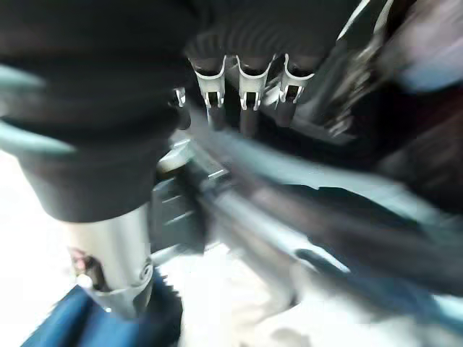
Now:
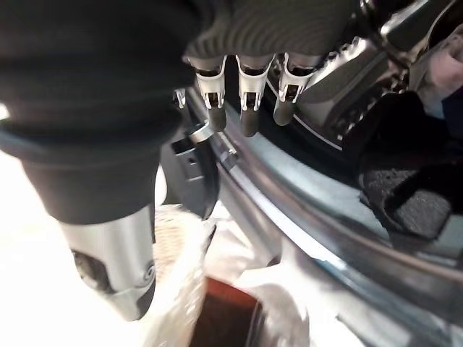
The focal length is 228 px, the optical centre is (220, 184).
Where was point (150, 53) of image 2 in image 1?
on the gripper
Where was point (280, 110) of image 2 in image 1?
on the gripper
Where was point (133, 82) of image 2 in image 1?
on the gripper
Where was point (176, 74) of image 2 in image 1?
on the gripper
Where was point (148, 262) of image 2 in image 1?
on the gripper
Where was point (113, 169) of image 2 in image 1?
on the gripper
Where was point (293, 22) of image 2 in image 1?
on the gripper
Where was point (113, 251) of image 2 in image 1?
on the gripper
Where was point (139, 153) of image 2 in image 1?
on the gripper
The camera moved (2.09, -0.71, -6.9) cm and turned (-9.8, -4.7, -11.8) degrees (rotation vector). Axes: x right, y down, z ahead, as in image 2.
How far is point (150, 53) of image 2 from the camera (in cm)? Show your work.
In image 1: it moves with the camera, so can't triangulate
Depth by eye: about 4.7 cm
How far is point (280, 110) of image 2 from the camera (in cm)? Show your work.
In image 1: it moves with the camera, so can't triangulate
Depth by eye: about 16.0 cm
